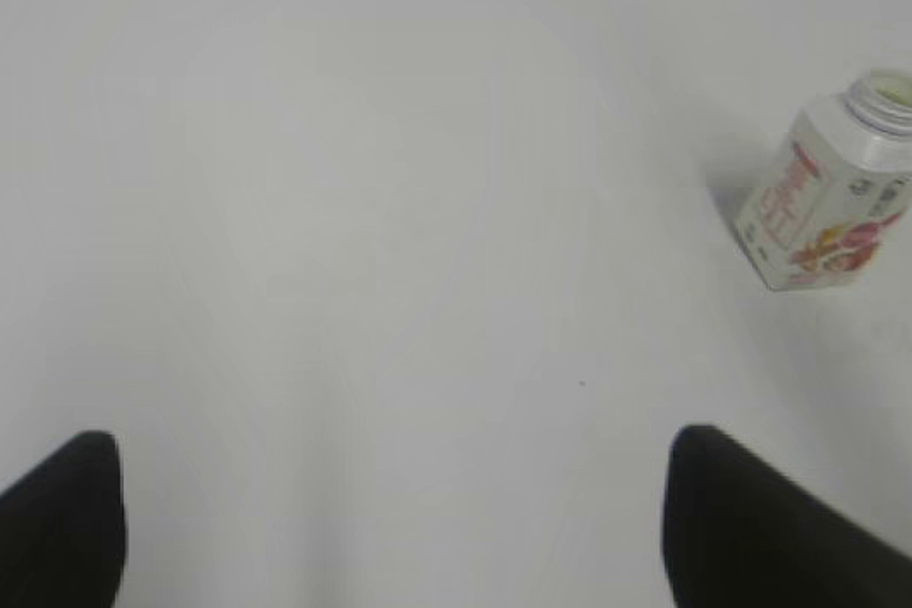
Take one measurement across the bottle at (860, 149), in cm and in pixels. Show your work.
Physical size: about 12.5 cm
Opposite edges: (768, 284), (911, 76)
Size in the image = sqrt((911 - 768)^2 + (284 - 76)^2) = 252 px
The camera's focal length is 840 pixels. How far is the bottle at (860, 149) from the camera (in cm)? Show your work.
Depth = focal length * physical size / size in the image = 840 * 12.5 / 252 = 41.7 cm
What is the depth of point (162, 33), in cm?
58.9
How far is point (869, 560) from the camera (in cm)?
7.9
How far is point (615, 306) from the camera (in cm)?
44.9
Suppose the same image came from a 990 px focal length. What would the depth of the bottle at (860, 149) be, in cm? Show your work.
Depth = focal length * physical size / size in the image = 990 * 12.5 / 252 = 49.1 cm
